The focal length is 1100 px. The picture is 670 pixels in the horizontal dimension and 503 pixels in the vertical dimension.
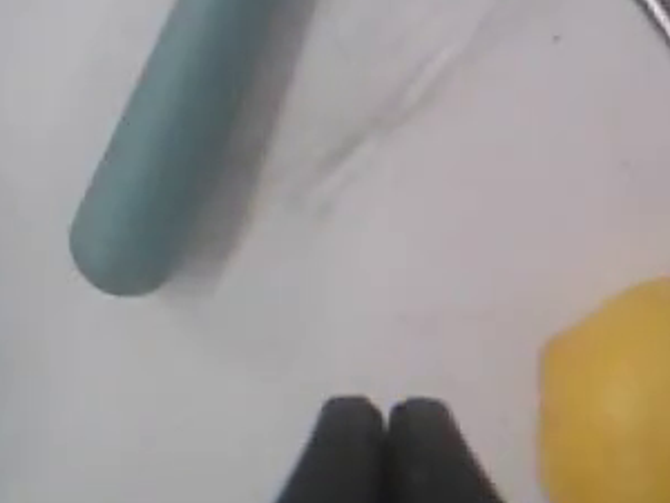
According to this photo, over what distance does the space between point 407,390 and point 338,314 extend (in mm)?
22

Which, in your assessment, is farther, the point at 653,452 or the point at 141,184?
the point at 141,184

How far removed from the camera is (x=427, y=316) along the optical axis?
231 mm

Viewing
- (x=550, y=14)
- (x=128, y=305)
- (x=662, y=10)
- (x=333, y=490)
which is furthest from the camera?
(x=128, y=305)

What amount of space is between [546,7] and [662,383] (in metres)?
0.08

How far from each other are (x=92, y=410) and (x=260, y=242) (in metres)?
0.06

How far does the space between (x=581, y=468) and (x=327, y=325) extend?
7.3cm

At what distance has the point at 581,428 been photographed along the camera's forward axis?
0.18 m

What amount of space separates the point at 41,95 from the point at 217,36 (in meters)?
0.05

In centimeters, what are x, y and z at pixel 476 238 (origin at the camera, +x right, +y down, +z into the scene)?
(2.9, -0.3, 22.6)

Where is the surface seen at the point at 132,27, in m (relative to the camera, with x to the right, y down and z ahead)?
(-0.043, -0.048, 0.237)

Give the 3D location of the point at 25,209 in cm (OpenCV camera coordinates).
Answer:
(-7.0, -1.0, 25.1)

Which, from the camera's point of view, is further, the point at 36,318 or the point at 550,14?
the point at 36,318

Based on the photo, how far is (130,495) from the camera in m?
0.26

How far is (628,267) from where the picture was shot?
0.716 ft

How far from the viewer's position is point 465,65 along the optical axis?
22.1 cm

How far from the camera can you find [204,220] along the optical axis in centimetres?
24.1

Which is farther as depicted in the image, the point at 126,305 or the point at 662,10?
the point at 126,305

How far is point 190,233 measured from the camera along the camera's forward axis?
0.786ft

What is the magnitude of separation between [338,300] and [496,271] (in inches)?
1.37

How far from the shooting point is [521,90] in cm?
21.9

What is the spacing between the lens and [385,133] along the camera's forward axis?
0.746 ft

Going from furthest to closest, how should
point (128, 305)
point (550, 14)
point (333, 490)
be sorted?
1. point (128, 305)
2. point (550, 14)
3. point (333, 490)
